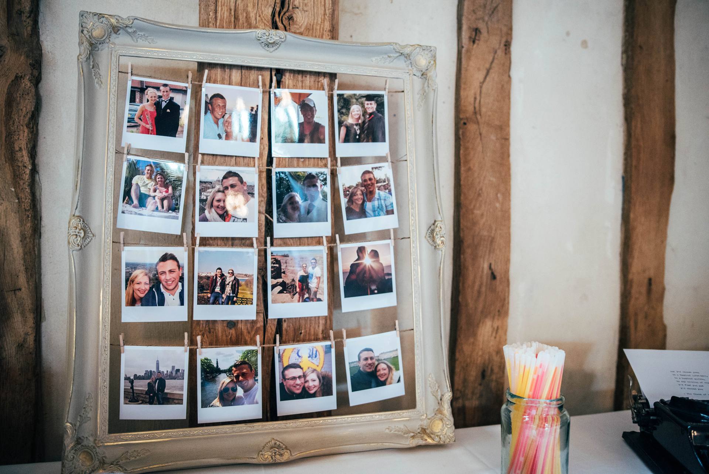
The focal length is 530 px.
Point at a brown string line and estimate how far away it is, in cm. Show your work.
Pixel: (245, 247)
Edge pixels: (111, 241), (409, 237)
Size in the image = sqrt((409 - 111)^2 + (241 - 237)^2) = 298 px
Real size: about 44.3 cm
Distance from the camera = focal length * real size / size in the image = 530 * 44.3 / 298 = 78.8 cm
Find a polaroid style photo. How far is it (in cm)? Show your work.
Pixel: (151, 195)
Edge pixels: (150, 231), (153, 158)
Size in the image = sqrt((153 - 150)^2 + (231 - 158)^2) = 73 px
Real size: about 10.0 cm
Distance from the camera = focal length * real size / size in the image = 530 * 10.0 / 73 = 72.6 cm
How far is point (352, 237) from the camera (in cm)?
79.7
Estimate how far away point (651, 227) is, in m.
1.021
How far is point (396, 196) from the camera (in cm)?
81.1
